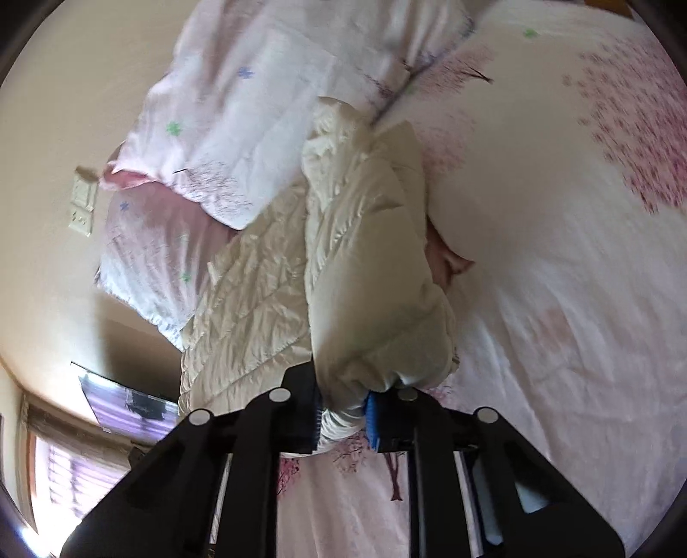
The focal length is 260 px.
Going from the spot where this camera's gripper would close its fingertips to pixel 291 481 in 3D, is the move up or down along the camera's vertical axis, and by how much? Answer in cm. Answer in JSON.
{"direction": "down", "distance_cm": 10.5}

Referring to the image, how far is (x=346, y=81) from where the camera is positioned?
8.69 inches

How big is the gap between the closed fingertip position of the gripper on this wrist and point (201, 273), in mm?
360

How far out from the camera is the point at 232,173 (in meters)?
0.29

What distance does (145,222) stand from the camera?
347 mm

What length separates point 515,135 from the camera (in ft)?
0.41

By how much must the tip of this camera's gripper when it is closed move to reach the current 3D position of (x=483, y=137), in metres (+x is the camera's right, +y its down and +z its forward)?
(0.095, -0.133, 0.015)

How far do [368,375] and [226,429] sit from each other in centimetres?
4.8

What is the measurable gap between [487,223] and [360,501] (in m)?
0.16

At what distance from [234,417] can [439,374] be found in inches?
2.72

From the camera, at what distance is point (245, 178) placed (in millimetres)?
299

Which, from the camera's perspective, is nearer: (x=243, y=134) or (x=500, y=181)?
(x=500, y=181)

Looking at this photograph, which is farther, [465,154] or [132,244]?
[132,244]

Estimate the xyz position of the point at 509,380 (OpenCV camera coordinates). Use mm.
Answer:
(67, 41, 86)

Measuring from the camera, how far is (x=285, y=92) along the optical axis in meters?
0.22

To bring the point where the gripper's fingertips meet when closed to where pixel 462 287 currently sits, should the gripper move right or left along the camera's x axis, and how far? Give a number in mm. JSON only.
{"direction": "right", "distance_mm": 58}

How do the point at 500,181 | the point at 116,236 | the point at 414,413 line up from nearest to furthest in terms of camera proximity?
the point at 414,413
the point at 500,181
the point at 116,236

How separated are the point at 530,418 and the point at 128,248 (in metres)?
0.54

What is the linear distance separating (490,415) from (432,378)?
0.03 m

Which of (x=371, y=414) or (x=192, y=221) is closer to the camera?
(x=371, y=414)

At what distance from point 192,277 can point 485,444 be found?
0.45 metres

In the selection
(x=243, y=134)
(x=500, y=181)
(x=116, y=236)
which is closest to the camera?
(x=500, y=181)

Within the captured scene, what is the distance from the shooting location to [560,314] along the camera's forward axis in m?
0.08

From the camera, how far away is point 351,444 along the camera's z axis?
0.13 metres

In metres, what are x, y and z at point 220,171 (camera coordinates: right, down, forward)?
(-0.154, -0.134, 0.290)

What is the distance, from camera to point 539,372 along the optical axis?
0.257 feet

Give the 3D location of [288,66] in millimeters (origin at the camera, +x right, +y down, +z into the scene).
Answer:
(-55, -213, 200)
